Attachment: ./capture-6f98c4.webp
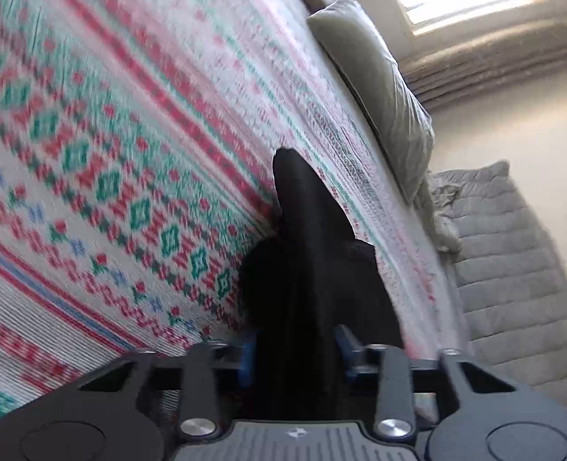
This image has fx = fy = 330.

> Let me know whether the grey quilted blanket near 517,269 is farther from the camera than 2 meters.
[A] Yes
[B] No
[B]
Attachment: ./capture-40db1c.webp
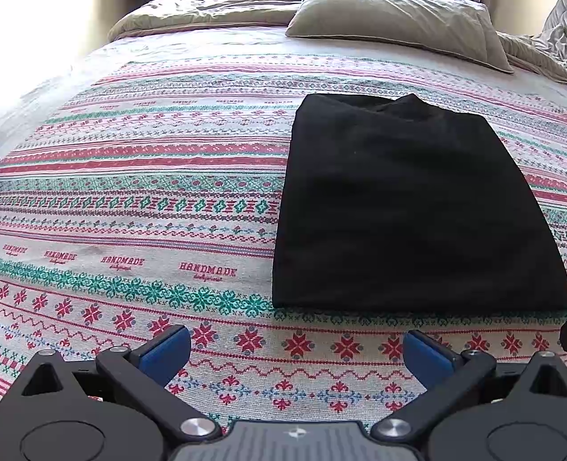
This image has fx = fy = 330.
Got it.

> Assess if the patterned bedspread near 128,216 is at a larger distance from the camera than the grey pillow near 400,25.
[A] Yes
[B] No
[B]
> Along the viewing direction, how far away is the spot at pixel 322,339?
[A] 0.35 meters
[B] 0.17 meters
[B]
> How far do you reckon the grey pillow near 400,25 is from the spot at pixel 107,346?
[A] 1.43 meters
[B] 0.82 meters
[B]
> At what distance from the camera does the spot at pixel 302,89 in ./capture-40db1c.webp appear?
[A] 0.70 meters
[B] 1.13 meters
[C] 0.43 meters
[C]
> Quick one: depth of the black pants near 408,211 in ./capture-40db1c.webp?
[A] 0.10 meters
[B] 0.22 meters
[B]
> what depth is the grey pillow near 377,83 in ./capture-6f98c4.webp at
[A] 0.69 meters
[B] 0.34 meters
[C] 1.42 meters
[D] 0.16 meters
[A]
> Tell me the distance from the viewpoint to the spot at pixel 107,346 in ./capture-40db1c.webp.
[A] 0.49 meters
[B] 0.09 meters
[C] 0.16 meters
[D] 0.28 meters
[C]
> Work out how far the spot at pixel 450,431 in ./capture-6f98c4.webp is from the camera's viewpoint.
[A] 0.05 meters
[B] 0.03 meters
[A]
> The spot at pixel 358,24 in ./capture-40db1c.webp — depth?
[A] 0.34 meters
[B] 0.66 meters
[B]
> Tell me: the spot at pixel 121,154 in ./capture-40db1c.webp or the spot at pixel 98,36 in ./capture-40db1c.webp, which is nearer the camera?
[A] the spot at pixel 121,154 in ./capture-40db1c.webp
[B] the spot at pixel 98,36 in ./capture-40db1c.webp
[A]
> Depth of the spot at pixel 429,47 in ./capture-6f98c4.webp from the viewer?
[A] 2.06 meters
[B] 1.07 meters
[A]
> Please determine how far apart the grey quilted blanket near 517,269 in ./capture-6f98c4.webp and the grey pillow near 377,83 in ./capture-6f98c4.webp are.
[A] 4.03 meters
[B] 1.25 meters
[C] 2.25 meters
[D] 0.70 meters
[B]
